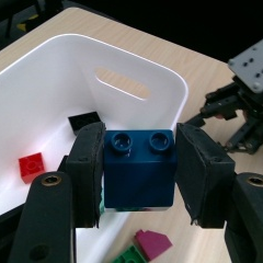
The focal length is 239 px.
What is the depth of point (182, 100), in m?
0.242
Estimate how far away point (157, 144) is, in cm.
9.2
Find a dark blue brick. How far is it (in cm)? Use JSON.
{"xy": [139, 167], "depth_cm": 8.8}
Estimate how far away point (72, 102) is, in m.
0.372
